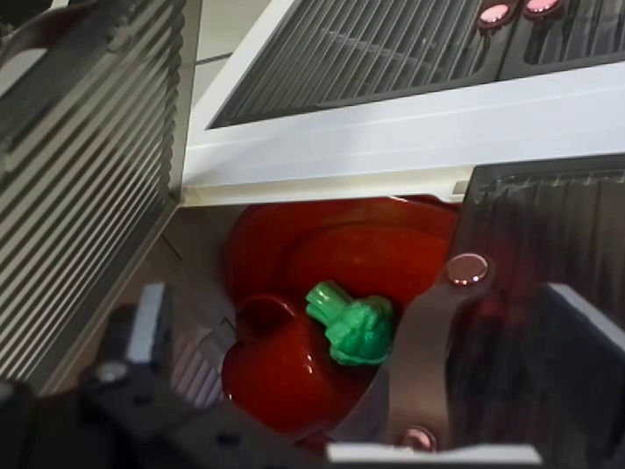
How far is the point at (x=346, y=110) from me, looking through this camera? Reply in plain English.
The depth of the point at (x=346, y=110) is 367 millimeters.

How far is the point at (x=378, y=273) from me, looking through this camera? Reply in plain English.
The depth of the point at (x=378, y=273) is 424 millimeters.

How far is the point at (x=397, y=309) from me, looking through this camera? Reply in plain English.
The depth of the point at (x=397, y=309) is 445 millimeters.

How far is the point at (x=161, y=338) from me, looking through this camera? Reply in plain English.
The depth of the point at (x=161, y=338) is 128 millimeters.

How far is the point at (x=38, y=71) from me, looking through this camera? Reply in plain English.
The depth of the point at (x=38, y=71) is 197 millimeters.

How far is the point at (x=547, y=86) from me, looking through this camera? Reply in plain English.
The depth of the point at (x=547, y=86) is 310 millimeters.

